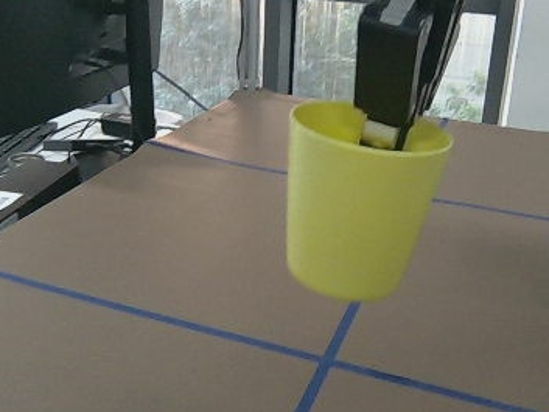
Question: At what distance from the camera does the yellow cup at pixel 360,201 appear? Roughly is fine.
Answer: 351 mm.

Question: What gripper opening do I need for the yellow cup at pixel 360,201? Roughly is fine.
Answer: 70 mm.

